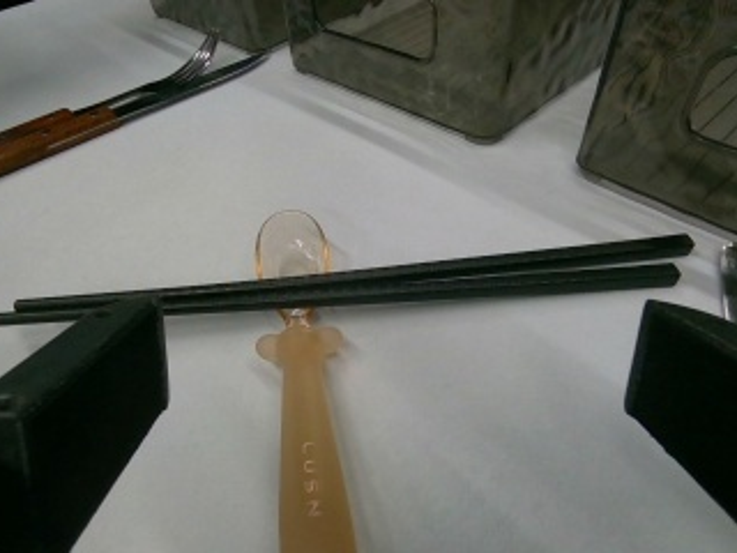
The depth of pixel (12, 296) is 19.3 centimetres.
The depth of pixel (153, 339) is 8.0 centimetres.
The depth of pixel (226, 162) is 24.5 centimetres.
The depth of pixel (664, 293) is 17.3 centimetres.
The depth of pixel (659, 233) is 19.1 centimetres.
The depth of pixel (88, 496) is 6.5 centimetres.
